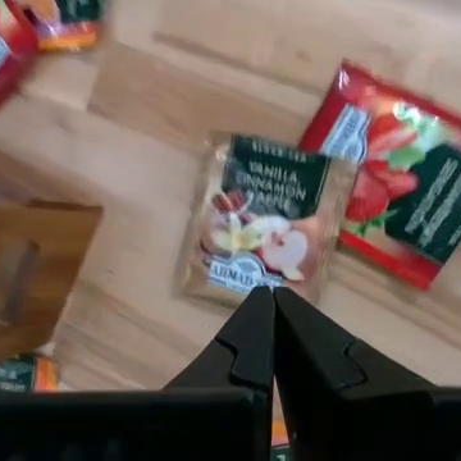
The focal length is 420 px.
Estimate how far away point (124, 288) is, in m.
0.202
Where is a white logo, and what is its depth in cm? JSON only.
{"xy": [240, 274], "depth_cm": 17.9}
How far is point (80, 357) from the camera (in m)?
0.209
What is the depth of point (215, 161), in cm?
18.4
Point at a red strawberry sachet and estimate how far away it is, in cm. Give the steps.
Location: (437, 161)
Opposite edges: (354, 249), (433, 102)
Span in the image = sqrt((433 - 354)^2 + (249 - 102)^2) = 167 px
True span ≈ 6.5 cm
Depth = focal length * true span / span in the image = 420 * 6.5 / 167 = 16.3 cm
